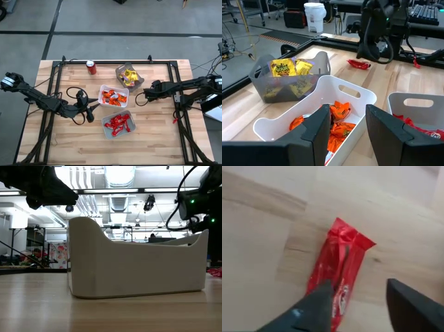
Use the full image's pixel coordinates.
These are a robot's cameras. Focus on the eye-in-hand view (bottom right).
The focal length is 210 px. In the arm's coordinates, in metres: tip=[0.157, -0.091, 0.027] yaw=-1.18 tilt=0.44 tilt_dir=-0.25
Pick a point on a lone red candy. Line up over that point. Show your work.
Lone red candy: at (336, 271)
Going straight down, the gripper lands at: (347, 281)
Error right in the picture ≈ -0.009 m
Error up in the picture ≈ 0.008 m
Picture right, in the arm's axes = (cos(yaw), sin(yaw)) = (cos(-1.18), sin(-1.18)) = (0.381, -0.925)
Picture up, in the arm's axes = (-sin(yaw), cos(yaw)) = (0.925, 0.381)
Move = error right × picture right + error up × picture up = -0.009 × (0.381, -0.925) + 0.008 × (0.925, 0.381) = (0.004, 0.011) m
New position = tip + move = (0.157, -0.091) + (0.004, 0.011) = (0.161, -0.080) m
Length of the move = √(0.004² + 0.011²) = 0.012 m
Lined up before the move (within 0.02 m)? 0.012 < 0.02, so yes
